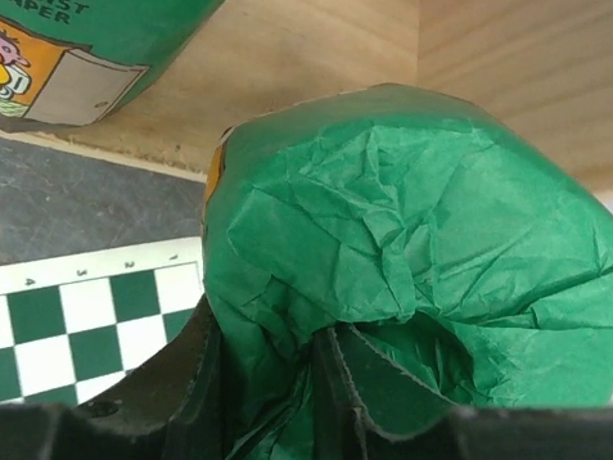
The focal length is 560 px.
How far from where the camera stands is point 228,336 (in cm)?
11.3

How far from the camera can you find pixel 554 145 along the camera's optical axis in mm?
244

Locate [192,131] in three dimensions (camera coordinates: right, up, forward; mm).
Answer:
(-51, 44, 245)

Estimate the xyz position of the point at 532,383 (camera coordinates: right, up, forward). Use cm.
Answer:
(5.3, -3.6, 13.1)

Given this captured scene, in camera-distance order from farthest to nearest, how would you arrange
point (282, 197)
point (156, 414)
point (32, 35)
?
point (32, 35) → point (282, 197) → point (156, 414)

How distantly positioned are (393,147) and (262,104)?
162mm

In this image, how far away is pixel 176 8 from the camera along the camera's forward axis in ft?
0.42

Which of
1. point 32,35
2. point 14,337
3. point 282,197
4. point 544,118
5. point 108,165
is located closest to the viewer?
point 282,197

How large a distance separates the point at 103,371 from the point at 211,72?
0.27 metres

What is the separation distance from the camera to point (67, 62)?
14.5cm

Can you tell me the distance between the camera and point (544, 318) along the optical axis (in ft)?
0.42

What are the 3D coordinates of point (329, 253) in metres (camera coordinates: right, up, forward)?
(0.005, -0.005, 0.114)

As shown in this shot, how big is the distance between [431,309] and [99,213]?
35.7cm

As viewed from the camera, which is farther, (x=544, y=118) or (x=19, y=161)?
(x=19, y=161)

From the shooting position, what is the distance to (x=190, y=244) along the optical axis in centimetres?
46.5

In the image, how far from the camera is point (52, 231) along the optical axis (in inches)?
15.97

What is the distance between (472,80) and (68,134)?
0.20 meters

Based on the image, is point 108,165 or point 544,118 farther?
point 108,165

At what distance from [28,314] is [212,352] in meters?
0.34

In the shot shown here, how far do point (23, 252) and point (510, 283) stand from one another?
366 millimetres

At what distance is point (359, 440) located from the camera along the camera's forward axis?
6.6 centimetres

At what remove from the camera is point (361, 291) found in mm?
115
